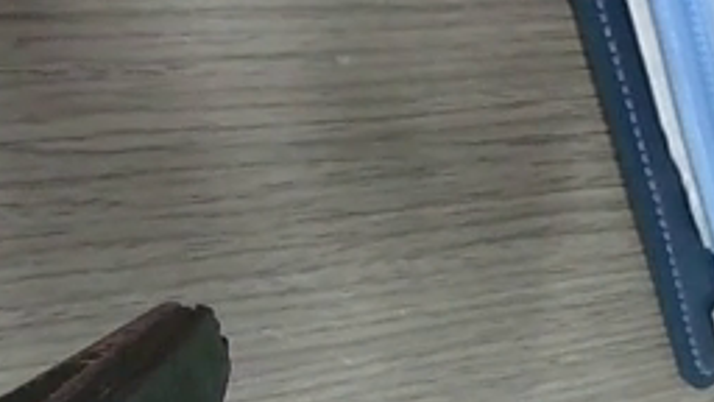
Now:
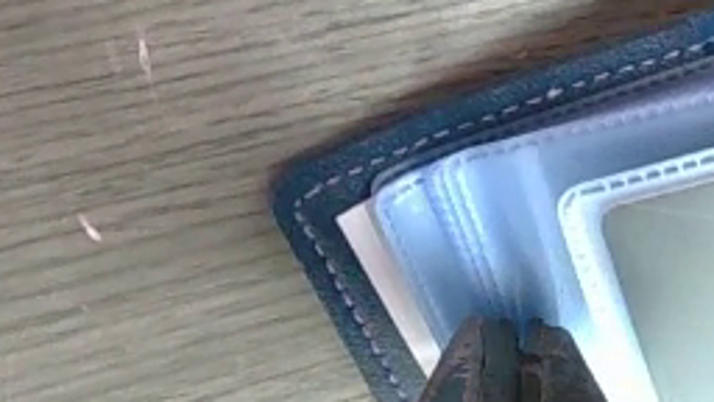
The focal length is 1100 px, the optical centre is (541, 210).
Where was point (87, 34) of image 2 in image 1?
out of view
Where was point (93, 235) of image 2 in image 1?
out of view
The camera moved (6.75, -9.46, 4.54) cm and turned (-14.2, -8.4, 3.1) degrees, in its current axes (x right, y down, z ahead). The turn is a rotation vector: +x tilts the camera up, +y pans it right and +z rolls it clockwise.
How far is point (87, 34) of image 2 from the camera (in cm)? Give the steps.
In image 1: out of view, so can't triangulate
Depth by eye ≈ 12.1 cm
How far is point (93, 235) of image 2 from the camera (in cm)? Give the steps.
In image 1: out of view, so can't triangulate
Depth by eye ≈ 13.1 cm
